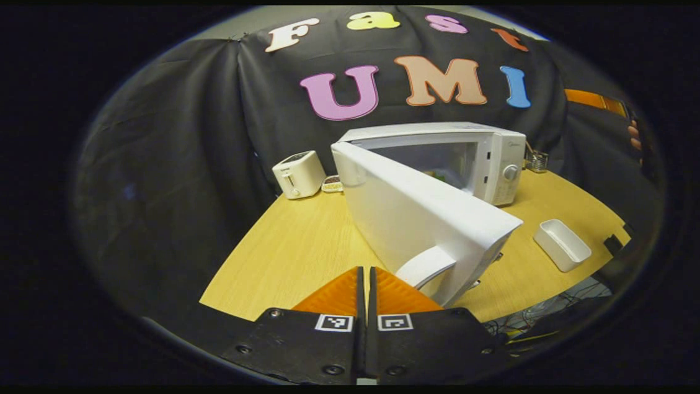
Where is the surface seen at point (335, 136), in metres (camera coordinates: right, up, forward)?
(-0.063, 0.274, 0.764)

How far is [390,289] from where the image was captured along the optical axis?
106mm

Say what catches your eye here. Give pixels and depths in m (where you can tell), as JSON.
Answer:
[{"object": "boxy white microwave oven", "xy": [465, 158], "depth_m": 0.440}, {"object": "light wooden tabletop", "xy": [304, 245], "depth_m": 0.449}, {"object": "curved white door handle", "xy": [425, 267], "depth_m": 0.125}, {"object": "food", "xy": [441, 173], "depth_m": 0.573}, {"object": "small white rectangular tray", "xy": [561, 245]}]

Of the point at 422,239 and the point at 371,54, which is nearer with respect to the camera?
the point at 422,239

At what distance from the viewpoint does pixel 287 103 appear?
2.271 feet

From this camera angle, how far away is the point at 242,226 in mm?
762

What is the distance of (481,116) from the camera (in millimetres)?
610

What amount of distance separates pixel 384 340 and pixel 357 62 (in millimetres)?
804

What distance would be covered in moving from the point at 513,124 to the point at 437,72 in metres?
0.417

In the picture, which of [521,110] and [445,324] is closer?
[445,324]

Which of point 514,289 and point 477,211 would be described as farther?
point 514,289

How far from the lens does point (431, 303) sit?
8.7cm

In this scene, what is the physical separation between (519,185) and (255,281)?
2.600ft

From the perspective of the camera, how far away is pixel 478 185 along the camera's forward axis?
415mm

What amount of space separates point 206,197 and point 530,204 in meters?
1.026

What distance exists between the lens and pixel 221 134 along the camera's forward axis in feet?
2.006

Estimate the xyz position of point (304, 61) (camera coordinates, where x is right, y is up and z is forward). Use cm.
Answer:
(-19.0, 58.9, 58.3)

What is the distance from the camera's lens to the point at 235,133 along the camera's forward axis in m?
0.677
